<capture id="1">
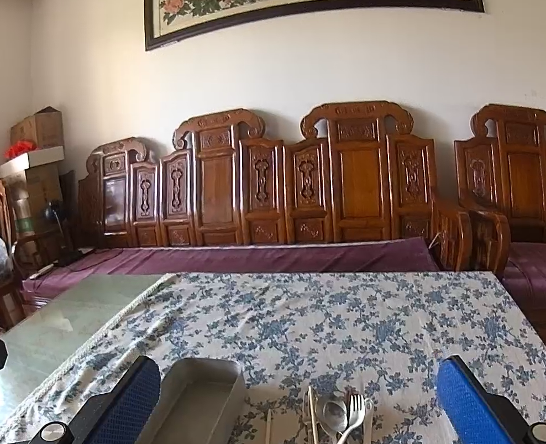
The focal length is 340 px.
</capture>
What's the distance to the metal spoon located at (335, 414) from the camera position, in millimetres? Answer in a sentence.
From the viewpoint of this photo, the metal spoon located at (335, 414) is 410 millimeters away.
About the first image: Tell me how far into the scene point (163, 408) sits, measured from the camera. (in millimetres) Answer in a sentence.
Point (163, 408) appears at a camera distance of 451 millimeters.
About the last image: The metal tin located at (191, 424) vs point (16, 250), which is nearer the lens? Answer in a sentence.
Comparing the metal tin located at (191, 424) and point (16, 250), the smaller distance from the camera belongs to the metal tin located at (191, 424).
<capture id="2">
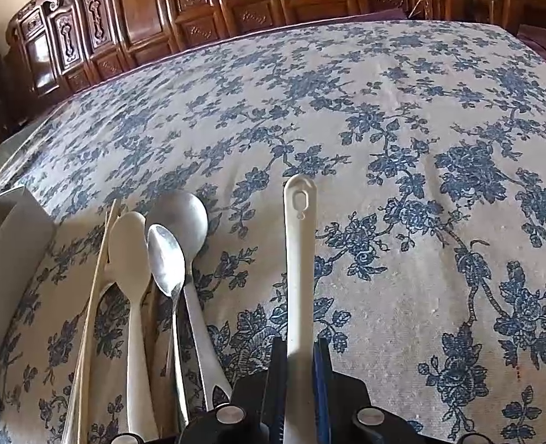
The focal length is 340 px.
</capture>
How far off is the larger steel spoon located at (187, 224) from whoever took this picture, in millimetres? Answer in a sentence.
From the lens, the larger steel spoon located at (187, 224) is about 200 millimeters away.
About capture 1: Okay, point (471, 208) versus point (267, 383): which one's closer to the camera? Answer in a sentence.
Between point (471, 208) and point (267, 383), the one closer to the camera is point (267, 383).
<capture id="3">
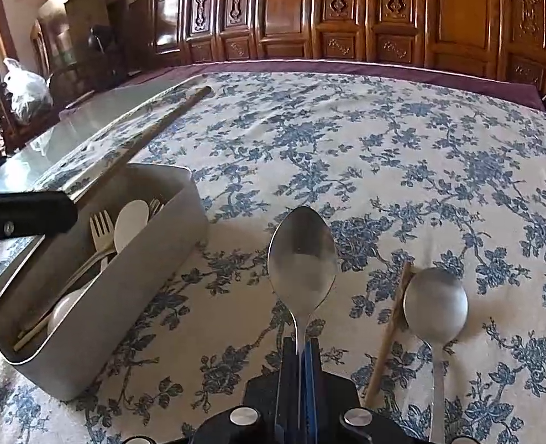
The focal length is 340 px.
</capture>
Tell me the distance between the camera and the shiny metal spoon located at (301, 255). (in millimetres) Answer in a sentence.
As far as I can tell, the shiny metal spoon located at (301, 255) is 143 millimeters from the camera.
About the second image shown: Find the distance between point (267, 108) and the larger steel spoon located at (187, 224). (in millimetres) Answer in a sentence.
The Euclidean distance from point (267, 108) to the larger steel spoon located at (187, 224) measures 169 millimeters.
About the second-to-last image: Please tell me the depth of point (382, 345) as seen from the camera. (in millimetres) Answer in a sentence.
The estimated depth of point (382, 345) from the camera is 136 millimeters.
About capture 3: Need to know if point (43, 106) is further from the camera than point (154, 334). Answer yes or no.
Yes
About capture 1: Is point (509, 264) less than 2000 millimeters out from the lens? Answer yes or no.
Yes
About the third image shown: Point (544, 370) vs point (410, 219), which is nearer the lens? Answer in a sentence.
In the depth comparison of point (544, 370) and point (410, 219), the closer one is point (544, 370).
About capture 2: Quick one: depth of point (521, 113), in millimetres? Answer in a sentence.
From the lens, point (521, 113) is about 235 millimeters away.
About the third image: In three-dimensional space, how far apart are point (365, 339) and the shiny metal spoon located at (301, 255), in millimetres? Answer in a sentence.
The actual distance between point (365, 339) and the shiny metal spoon located at (301, 255) is close to 89 millimeters.
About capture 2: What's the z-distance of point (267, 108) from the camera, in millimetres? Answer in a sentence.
From where the picture was taken, point (267, 108) is about 320 millimeters away.
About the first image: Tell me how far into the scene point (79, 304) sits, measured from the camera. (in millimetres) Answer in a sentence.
The z-distance from the camera to point (79, 304) is 909 millimeters.
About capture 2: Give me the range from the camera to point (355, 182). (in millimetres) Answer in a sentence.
Looking through the camera, point (355, 182) is about 216 millimeters away.
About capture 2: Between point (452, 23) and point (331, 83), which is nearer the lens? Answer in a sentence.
Of point (331, 83) and point (452, 23), the camera is closer to point (331, 83).
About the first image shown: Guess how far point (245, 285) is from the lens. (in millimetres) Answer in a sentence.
The picture puts point (245, 285) at a depth of 918 millimeters.
